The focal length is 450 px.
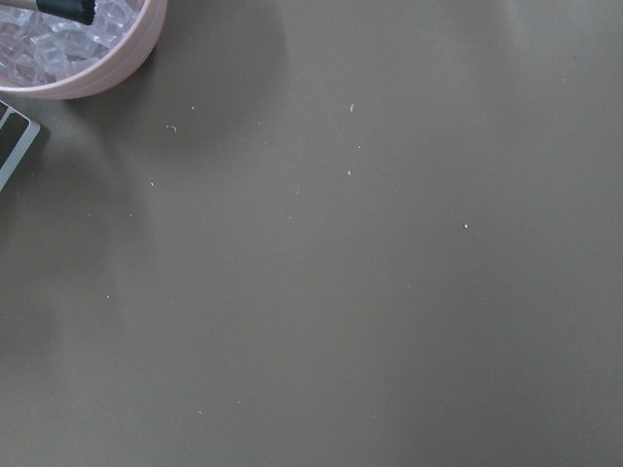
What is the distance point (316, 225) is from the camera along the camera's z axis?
0.41 m

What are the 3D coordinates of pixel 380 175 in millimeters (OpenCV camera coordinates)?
(61, -55, 408)

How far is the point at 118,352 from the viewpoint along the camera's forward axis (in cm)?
41.1

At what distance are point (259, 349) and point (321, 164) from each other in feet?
0.58

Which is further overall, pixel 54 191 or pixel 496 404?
pixel 54 191

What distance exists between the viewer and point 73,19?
34.7cm

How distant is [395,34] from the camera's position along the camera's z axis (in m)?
0.41

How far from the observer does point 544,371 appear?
39.4 cm

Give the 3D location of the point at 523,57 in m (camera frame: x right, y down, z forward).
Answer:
(0.190, -0.161, 0.407)

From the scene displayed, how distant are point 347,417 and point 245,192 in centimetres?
22.0

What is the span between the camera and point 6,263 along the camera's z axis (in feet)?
1.38

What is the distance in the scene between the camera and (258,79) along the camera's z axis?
41.6 cm

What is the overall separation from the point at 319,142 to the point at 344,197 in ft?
0.18

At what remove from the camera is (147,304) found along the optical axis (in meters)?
0.41

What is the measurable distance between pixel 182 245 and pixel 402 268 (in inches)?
7.86

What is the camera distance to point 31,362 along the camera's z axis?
1.358ft

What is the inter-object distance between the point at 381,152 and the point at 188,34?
0.21 meters

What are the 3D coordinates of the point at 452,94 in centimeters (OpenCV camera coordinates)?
(12.6, -12.7, 40.8)

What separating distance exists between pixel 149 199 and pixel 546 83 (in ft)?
1.23
